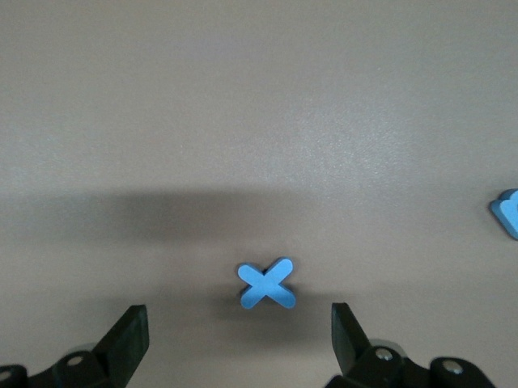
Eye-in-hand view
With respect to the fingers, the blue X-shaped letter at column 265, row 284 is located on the right.
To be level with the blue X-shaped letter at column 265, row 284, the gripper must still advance 0.016 m.
